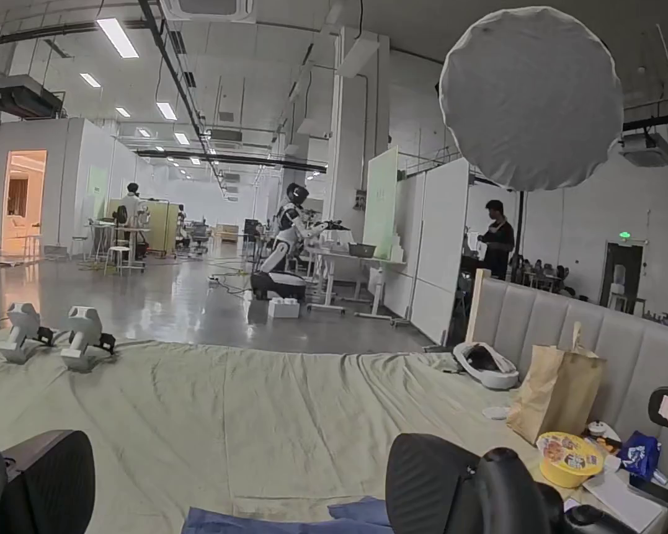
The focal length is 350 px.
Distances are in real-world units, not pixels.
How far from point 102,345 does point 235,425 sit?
57.7 cm

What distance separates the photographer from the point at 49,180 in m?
5.480

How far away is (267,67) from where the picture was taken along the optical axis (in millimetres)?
7548

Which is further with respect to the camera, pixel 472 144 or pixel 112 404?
pixel 472 144

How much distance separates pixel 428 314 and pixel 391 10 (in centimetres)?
534.3

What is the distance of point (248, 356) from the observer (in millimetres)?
1196

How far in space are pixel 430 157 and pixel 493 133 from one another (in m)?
6.633

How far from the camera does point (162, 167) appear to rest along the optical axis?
709.8cm

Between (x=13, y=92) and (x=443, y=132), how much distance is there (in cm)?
905.5

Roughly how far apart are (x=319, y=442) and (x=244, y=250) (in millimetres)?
6878

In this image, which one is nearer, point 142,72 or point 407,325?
point 407,325

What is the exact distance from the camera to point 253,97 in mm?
7877

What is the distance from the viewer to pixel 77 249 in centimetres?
581.8

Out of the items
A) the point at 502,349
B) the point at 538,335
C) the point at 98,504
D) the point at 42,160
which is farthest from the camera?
the point at 42,160

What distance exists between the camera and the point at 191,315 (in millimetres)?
3406

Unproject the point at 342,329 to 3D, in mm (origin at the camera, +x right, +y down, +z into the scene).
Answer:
(98, 657, 3750)

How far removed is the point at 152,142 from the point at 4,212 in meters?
3.774

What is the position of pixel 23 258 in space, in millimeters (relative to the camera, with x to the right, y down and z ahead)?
(-5661, -204, 4749)

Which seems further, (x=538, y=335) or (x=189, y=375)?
(x=538, y=335)

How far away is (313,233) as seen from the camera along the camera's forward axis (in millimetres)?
4746

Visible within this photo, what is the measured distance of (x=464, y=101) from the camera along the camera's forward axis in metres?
1.366

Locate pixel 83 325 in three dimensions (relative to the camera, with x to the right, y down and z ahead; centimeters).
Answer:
(-73.0, 17.6, 84.5)

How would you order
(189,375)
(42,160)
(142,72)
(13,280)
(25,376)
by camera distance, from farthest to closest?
(142,72), (42,160), (13,280), (189,375), (25,376)
